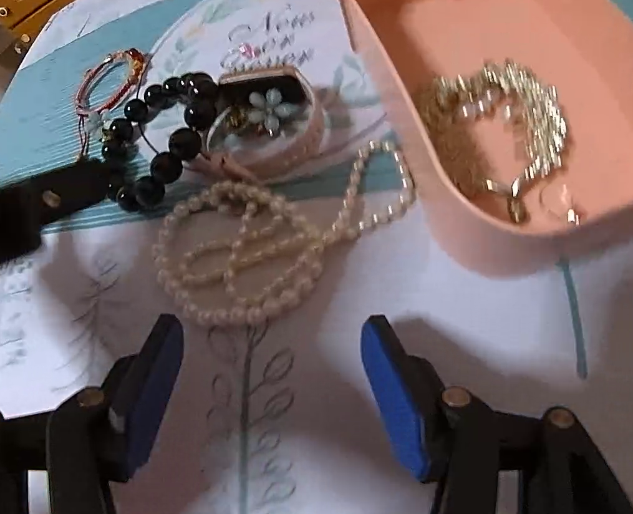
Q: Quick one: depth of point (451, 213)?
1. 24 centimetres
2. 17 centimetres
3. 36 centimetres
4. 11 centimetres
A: 4.
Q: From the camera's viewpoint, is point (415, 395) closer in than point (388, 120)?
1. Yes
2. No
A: 1.
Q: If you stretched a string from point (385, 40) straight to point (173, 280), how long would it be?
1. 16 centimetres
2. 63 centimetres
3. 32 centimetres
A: 1.
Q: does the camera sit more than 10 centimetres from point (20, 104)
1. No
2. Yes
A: 2.
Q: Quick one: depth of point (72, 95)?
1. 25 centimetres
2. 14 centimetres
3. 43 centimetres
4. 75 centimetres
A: 1.
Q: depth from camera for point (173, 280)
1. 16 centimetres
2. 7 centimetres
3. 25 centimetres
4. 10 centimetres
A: 1.
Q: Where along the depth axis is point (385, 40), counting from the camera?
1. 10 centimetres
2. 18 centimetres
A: 2.
